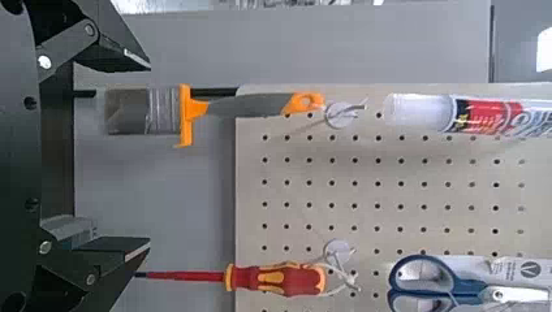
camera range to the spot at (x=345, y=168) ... 364 mm
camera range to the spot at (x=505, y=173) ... 348 mm
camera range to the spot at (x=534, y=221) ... 347 mm
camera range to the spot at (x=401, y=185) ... 361 mm
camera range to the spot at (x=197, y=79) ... 398 mm
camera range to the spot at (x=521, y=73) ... 372 mm
